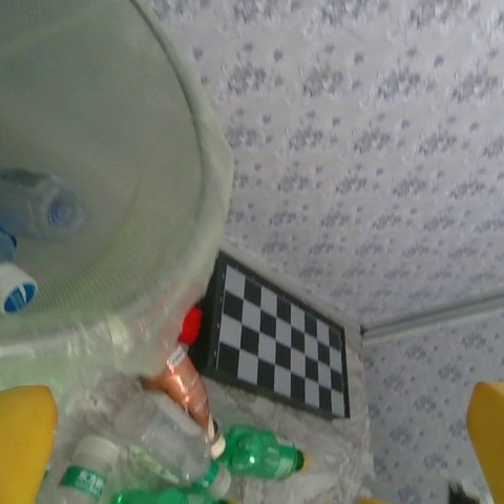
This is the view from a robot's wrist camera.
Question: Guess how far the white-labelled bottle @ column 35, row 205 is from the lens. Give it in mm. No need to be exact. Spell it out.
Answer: two hundred ninety-seven millimetres

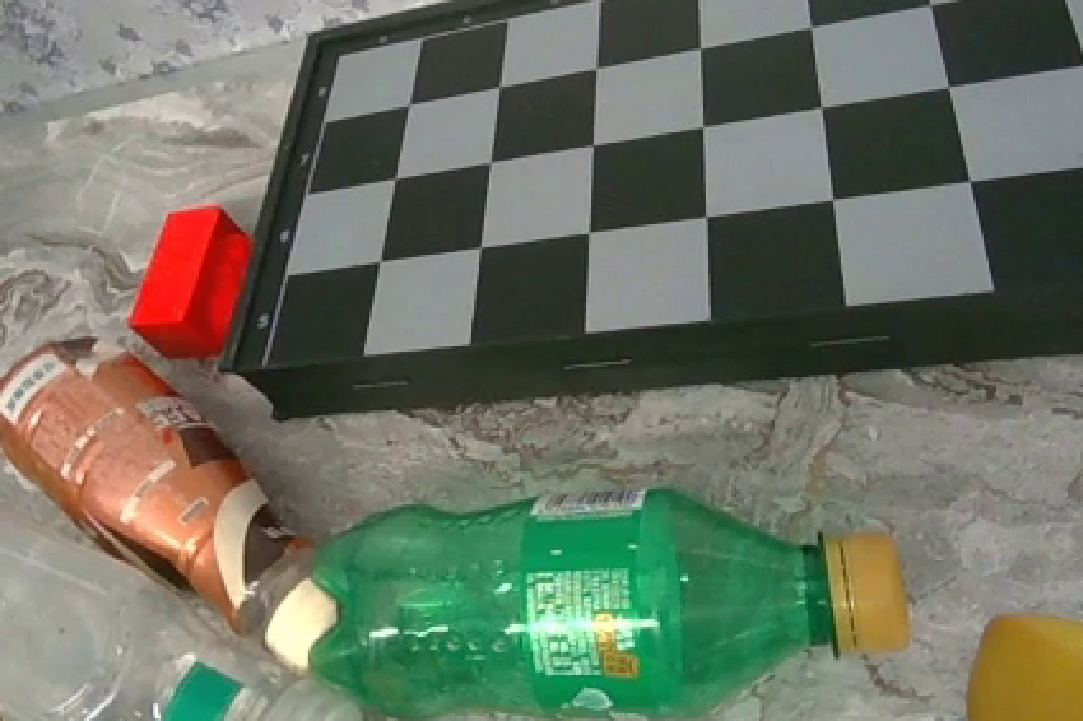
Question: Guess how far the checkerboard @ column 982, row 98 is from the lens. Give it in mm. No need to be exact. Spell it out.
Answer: three hundred fifteen millimetres

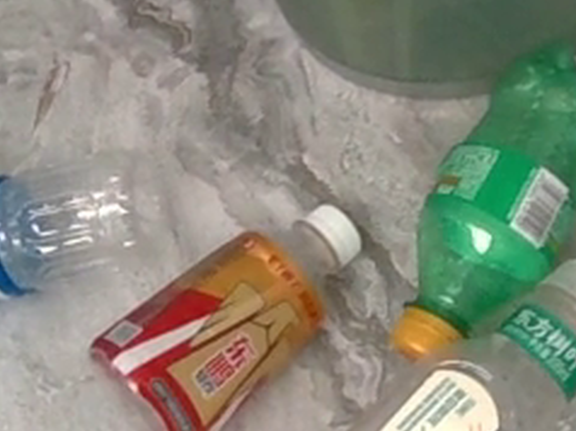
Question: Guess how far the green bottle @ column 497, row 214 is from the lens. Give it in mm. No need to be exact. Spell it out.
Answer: three hundred ninety-seven millimetres

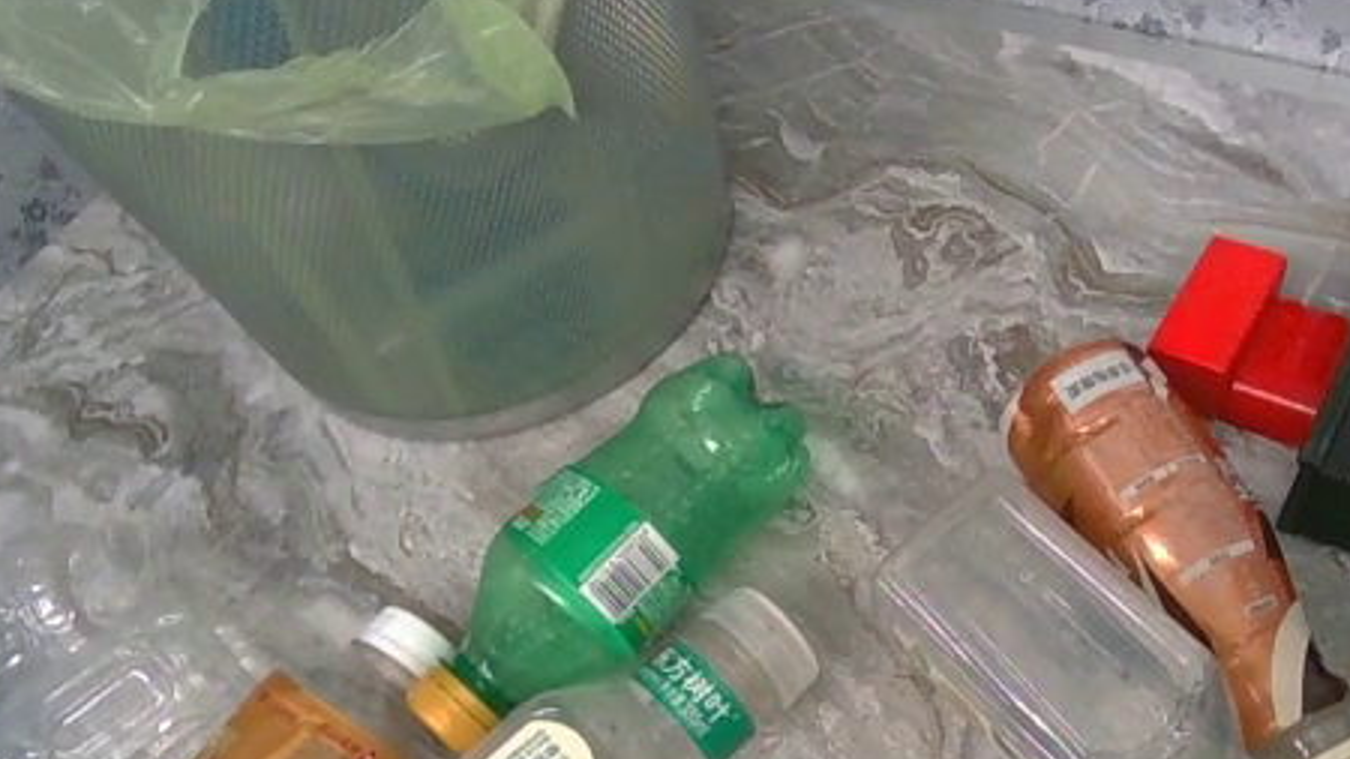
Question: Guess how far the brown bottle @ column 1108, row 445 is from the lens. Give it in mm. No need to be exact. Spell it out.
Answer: three hundred sixty-three millimetres

